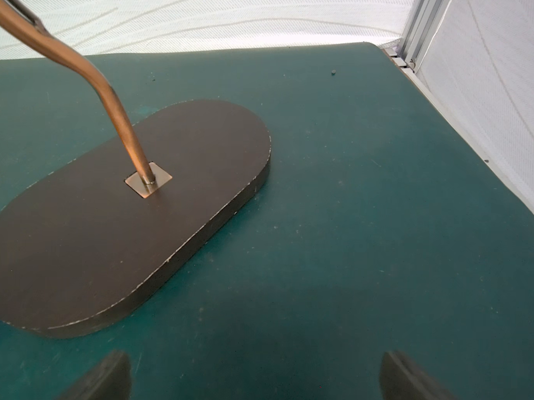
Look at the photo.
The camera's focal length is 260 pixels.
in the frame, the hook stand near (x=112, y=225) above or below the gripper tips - above
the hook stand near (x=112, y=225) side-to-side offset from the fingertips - 9.4 cm left
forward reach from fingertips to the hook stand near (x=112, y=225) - 9.2 cm
